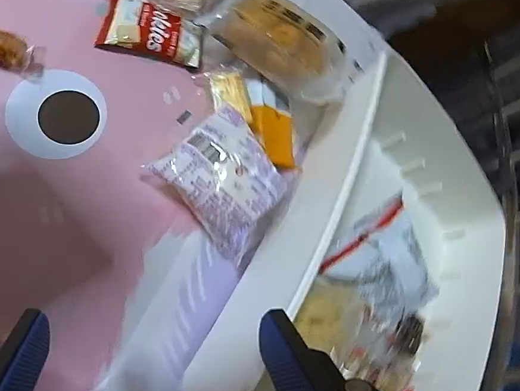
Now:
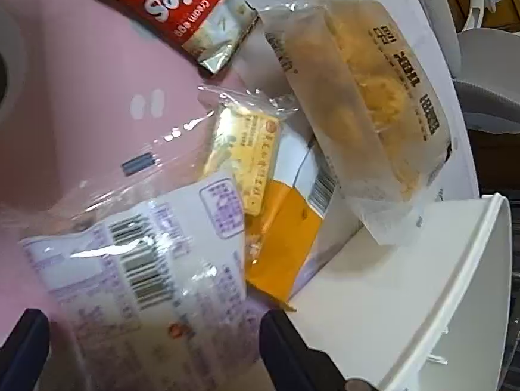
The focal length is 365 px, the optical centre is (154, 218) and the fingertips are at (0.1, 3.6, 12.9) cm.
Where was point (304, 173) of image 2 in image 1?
[266, 96]
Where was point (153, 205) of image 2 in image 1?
[200, 127]
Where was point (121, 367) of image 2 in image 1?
[223, 204]
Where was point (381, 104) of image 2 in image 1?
[284, 40]
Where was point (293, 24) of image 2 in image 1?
[223, 24]
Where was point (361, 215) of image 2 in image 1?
[305, 97]
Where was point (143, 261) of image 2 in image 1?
[209, 148]
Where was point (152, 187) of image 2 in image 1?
[195, 123]
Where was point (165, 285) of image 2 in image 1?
[224, 154]
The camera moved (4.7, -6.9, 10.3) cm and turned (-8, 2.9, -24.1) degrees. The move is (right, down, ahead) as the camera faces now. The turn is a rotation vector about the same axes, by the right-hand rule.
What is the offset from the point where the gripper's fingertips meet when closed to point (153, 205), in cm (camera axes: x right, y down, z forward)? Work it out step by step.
Same point in image 1: (200, 127)
Lens distortion: small
Without the rotation = (200, 127) rotated by (8, -2.9, 24.1) degrees = (228, 97)
Shift in y = 97 - 205 = -108 px
Pixels from centre = 97 - 218 = -121 px
Depth = (focal length · move down - pixels from centre · move ahead) / shift = (365 · (-6.9) - (-121) · 10.3) / (-108) = (-2518.5 - (-1246.3)) / (-108) = -1272.2 / (-108) = 11.8 cm
Right of the camera = (x - centre x) · depth / focal length = (153 - 154) · 11.8 / 365 = 0.0 cm
Down from the camera = (y - centre y) · depth / focal length = (205 - 218) · 11.8 / 365 = -0.4 cm
From the fingertips = (right, down, depth) - fingertips = (0.0, -0.4, 11.8) - (0.1, 3.6, 12.9) = (-0.1, -4.0, -1.1) cm
Between the fingers? no
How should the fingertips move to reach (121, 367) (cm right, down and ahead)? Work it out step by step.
Same point in image 1: (223, 204)
Lens distortion: small
Without the rotation = (223, 204) rotated by (8, -2.9, 24.1) degrees = (215, 180)
Shift in y = 180 - 367 = -187 px
Pixels from centre = 180 - 218 = -38 px
Depth = (focal length · move down - pixels from centre · move ahead) / shift = (365 · (-6.9) - (-38) · 10.3) / (-187) = (-2518.5 - (-391.4)) / (-187) = -2127.1 / (-187) = 11.4 cm
Right of the camera ≈ -1.1 cm
Down from the camera ≈ 4.9 cm
From the fingertips = (right, down, depth) - fingertips = (-1.1, 4.9, 11.4) - (0.1, 3.6, 12.9) = (-1.2, 1.3, -1.5) cm
Between the fingers? yes
